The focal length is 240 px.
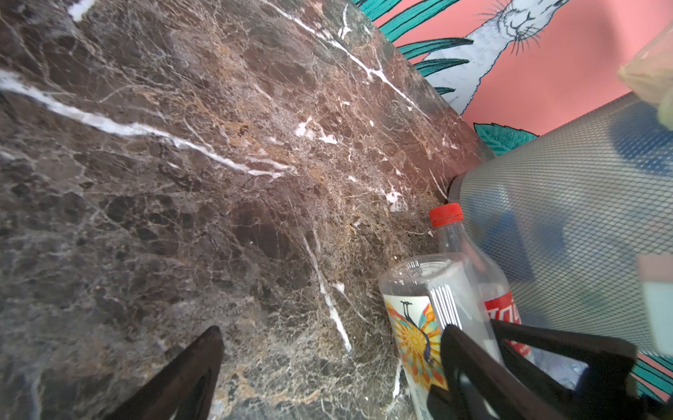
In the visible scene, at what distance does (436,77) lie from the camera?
0.424m

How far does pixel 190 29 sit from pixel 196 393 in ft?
0.698

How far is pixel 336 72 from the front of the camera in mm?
259

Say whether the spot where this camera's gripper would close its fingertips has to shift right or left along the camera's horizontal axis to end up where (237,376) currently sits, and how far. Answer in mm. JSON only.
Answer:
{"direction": "left", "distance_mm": 50}

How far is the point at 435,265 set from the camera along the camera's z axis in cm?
16.7

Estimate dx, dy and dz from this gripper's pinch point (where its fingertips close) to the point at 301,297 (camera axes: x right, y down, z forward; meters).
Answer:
(-0.019, 0.011, 0.071)

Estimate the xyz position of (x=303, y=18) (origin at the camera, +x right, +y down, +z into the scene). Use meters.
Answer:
(-0.028, -0.186, 0.254)

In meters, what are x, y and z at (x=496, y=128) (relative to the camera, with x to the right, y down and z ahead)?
(0.339, -0.142, 0.480)

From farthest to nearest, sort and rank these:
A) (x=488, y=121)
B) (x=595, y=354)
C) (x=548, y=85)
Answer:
(x=488, y=121)
(x=548, y=85)
(x=595, y=354)

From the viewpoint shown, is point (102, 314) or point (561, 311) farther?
point (561, 311)

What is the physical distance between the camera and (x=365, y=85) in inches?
11.17

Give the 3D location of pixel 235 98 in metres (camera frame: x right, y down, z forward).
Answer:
(-0.072, -0.075, 0.180)

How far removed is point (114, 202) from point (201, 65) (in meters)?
0.107

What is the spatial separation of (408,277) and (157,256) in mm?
152

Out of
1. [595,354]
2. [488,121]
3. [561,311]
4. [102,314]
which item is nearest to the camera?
[102,314]

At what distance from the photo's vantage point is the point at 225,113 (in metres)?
0.172

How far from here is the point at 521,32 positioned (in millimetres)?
349

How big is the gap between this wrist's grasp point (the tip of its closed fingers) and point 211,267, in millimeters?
84

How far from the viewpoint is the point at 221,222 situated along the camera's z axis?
0.149 metres

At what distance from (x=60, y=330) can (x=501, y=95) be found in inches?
23.01

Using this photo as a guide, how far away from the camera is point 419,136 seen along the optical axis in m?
0.323

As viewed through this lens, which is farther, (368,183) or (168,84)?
(368,183)

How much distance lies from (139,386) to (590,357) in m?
0.245

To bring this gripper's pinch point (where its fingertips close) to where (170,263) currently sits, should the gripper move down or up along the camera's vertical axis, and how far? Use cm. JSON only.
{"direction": "up", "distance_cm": 2.0}

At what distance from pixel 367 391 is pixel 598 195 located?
23.2cm

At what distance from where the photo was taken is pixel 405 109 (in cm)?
32.0

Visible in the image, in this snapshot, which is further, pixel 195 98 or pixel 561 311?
pixel 561 311
